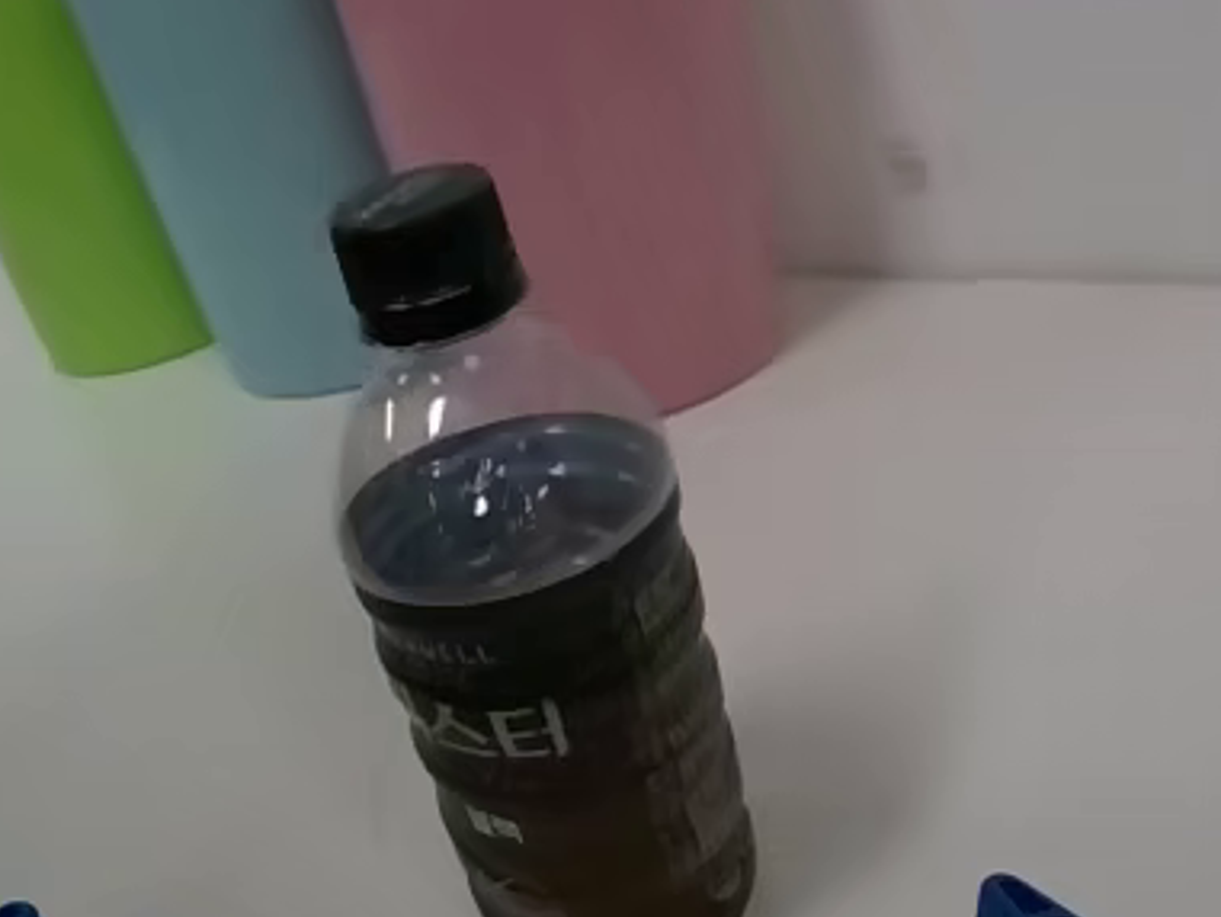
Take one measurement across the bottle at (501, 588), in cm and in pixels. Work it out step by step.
Actual span ≈ 6.2 cm
Endpoints: (376, 631), (680, 529)
Span in the image = √((680 − 376)² + (631 − 529)²) = 321 px
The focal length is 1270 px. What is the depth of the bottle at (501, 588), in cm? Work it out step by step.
Depth = focal length × actual span / span in the image = 1270 × 6.2 / 321 = 24.5 cm
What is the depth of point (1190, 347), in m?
0.463
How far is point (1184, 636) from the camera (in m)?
0.342
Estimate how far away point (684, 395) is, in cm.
51.6
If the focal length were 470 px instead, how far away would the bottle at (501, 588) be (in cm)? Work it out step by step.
Depth = focal length × actual span / span in the image = 470 × 6.2 / 321 = 9.1 cm
